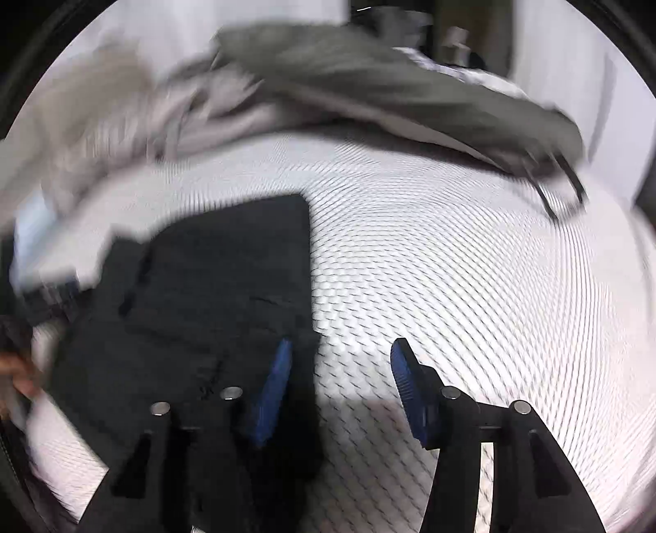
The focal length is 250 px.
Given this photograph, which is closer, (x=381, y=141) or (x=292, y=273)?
(x=292, y=273)

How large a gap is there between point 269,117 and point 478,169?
515 millimetres

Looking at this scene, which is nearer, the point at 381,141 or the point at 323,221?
the point at 323,221

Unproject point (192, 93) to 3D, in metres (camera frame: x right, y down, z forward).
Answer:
(-0.410, -0.530, 0.482)

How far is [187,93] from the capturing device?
48.3cm

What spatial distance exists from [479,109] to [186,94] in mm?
749

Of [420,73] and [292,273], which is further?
[420,73]

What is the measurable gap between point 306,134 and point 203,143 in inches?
11.19

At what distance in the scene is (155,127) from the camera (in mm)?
493

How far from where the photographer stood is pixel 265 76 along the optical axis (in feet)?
1.534

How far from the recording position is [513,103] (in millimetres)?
344

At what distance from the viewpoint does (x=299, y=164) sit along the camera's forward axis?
0.424 metres

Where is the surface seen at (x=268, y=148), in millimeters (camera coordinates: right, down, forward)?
(-152, -295, 501)

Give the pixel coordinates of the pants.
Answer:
[212,295]

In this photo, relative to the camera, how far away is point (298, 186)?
367 millimetres

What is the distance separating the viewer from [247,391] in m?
0.076

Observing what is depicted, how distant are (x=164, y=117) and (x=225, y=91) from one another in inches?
8.25

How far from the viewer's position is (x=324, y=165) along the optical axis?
1.346 feet
